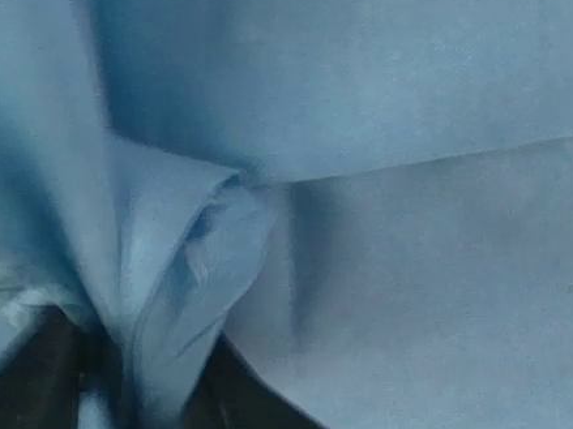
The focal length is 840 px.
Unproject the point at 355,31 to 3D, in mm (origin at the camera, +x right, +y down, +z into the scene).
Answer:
(10, -28, 134)

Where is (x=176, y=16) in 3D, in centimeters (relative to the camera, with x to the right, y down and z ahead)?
(-1.8, -3.2, 13.5)

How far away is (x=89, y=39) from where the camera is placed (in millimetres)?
129

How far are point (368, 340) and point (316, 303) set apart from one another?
1.2 centimetres

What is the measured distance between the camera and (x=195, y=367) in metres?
0.121

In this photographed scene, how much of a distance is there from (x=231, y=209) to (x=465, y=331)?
1.96 inches

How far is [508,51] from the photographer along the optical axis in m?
0.135

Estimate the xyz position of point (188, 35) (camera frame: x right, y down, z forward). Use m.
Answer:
(-0.016, -0.029, 0.135)

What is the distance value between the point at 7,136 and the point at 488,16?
7.5cm

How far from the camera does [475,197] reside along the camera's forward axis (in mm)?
148

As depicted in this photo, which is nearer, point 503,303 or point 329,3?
point 329,3

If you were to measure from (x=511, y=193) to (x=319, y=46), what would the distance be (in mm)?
41

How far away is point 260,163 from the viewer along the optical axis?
140 millimetres

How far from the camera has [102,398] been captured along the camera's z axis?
0.417 feet

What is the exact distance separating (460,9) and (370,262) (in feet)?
0.145

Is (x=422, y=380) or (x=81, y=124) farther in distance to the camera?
(x=422, y=380)

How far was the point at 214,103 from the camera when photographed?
0.138 m

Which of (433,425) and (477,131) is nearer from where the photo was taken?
(477,131)

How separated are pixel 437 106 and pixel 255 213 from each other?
3.3cm

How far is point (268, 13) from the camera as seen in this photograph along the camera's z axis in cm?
13.4

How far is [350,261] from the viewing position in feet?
0.494
